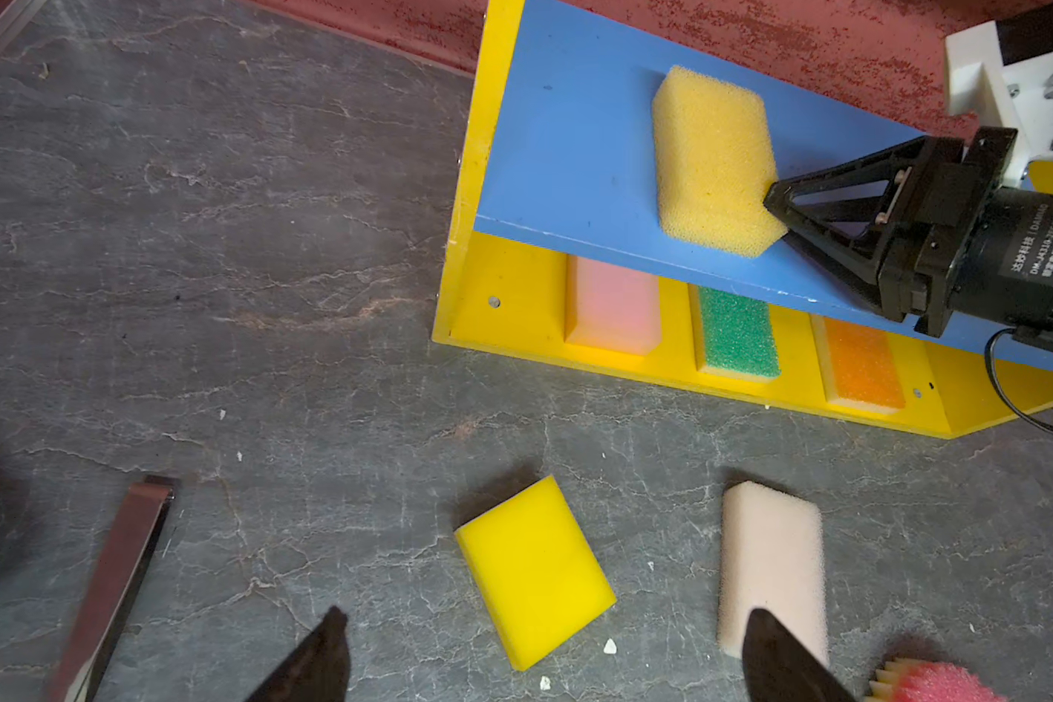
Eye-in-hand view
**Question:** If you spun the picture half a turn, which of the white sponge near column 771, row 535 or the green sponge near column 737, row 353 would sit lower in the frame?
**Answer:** the green sponge

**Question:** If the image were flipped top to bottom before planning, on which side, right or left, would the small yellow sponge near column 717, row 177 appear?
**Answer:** right

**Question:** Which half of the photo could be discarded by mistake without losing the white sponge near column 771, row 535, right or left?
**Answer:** left

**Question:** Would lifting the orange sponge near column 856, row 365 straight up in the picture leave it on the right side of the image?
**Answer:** yes

